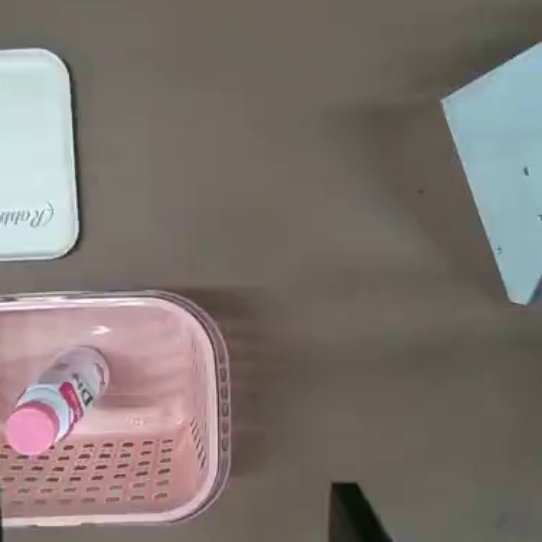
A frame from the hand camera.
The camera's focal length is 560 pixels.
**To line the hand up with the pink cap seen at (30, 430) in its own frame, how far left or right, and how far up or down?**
left 13 cm; down 8 cm

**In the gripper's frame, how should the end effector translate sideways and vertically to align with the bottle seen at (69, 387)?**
left 11 cm; down 6 cm

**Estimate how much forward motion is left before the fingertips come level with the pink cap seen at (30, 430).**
27 cm

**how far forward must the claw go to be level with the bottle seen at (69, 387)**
32 cm

